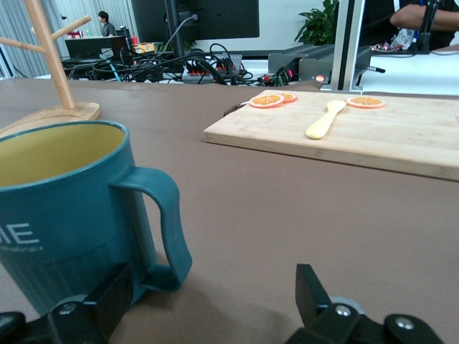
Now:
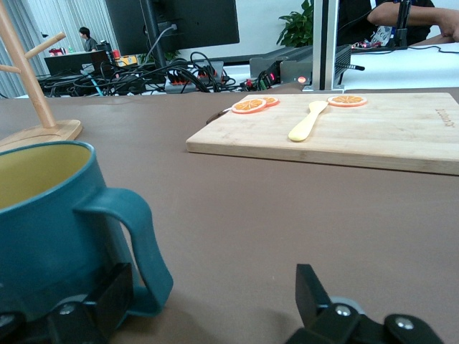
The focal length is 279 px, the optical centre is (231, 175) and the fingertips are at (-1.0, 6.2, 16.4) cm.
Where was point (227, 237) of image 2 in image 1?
[241, 226]
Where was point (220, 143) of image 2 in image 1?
[237, 135]
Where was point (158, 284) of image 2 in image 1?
[180, 263]
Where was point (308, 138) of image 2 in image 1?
[325, 137]
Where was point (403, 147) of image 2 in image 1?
[420, 152]
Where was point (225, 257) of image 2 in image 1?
[239, 244]
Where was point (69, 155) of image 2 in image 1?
[102, 134]
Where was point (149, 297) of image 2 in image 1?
[169, 274]
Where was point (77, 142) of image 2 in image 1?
[110, 123]
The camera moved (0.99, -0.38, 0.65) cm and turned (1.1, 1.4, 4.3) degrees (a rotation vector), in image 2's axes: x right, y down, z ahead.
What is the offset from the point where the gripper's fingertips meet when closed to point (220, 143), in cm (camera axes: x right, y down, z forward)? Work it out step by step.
In image 1: (237, 135)
Lens distortion: small
Without the rotation = (237, 135) rotated by (-1.1, -1.4, -4.3) degrees = (227, 140)
Parallax in x = 227 − 220 = 7 px, too small to triangulate
Depth ≈ 34.8 cm
Right of the camera = (x − centre x) × depth / focal length = (220 − 231) × 34.8 / 279 = -1.4 cm
Down from the camera = (y − centre y) × depth / focal length = (143 − 175) × 34.8 / 279 = -4.0 cm
Offset = (right, down, depth) − fingertips = (-1.4, -4.0, 34.8) − (-1.0, 6.2, 16.4) = (-0.4, -10.2, 18.4) cm
Between the fingers? no
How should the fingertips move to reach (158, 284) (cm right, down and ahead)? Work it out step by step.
In image 1: (180, 263)
Lens distortion: small
Without the rotation = (180, 263) rotated by (-1.1, -1.4, -4.3) degrees = (180, 273)
Parallax in x = 180 − 158 = 22 px
Pixels from centre = 180 − 231 = -51 px
Depth = (focal length × move right − pixels from centre × move ahead) / parallax = (279 × 0.99 − (-51) × 0.65) / 22 = (276.21 − (-33.15)) / 22 = 309.36 / 22 = 14.1 cm
Right of the camera = (x − centre x) × depth / focal length = (158 − 231) × 14.1 / 279 = -3.7 cm
Down from the camera = (y − centre y) × depth / focal length = (284 − 175) × 14.1 / 279 = 5.5 cm
Offset = (right, down, depth) − fingertips = (-3.7, 5.5, 14.1) − (-1.0, 6.2, 16.4) = (-2.7, -0.7, -2.3) cm
Between the fingers? maybe
